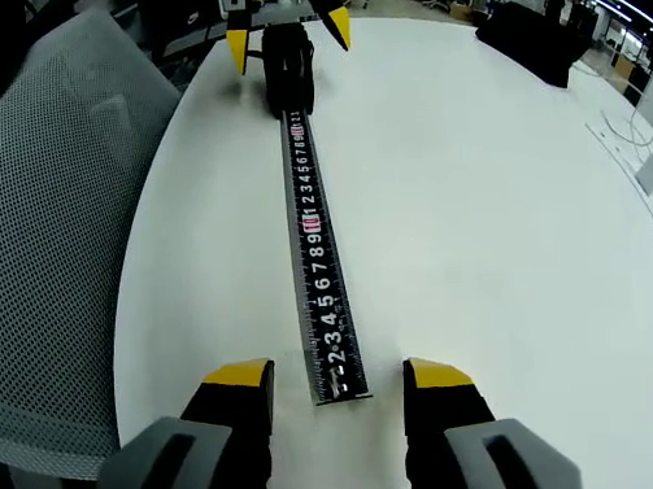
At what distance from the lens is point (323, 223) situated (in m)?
0.166

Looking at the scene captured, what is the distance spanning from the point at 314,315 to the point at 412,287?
5.9 cm

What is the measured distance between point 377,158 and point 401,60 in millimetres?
227

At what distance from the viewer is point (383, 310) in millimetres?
148

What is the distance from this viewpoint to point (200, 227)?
0.184m

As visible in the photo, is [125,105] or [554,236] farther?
[125,105]

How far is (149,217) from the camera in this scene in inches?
7.64

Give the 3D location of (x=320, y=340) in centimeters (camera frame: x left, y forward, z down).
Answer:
(0.3, 12.8, 4.7)

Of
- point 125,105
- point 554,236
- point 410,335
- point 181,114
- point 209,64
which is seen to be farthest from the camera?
point 209,64

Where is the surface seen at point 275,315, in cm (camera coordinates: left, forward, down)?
(2.8, 15.0, 4.0)

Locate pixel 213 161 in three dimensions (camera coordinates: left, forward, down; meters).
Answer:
(0.100, 0.221, -0.072)

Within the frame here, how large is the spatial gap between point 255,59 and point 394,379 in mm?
443

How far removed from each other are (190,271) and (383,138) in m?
0.186

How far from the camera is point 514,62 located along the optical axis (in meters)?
0.347

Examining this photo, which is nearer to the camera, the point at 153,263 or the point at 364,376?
the point at 364,376

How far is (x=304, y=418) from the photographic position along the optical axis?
0.396ft

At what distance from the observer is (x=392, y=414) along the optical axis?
118 millimetres

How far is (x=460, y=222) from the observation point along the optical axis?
174 millimetres

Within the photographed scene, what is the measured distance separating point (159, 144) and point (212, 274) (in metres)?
0.214

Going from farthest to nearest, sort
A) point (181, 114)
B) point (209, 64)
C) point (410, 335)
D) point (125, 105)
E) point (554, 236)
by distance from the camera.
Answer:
point (209, 64) > point (181, 114) > point (125, 105) > point (554, 236) > point (410, 335)

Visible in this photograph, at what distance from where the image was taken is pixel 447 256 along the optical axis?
0.162 meters

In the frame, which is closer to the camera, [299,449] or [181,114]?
[299,449]

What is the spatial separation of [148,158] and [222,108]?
0.103 meters
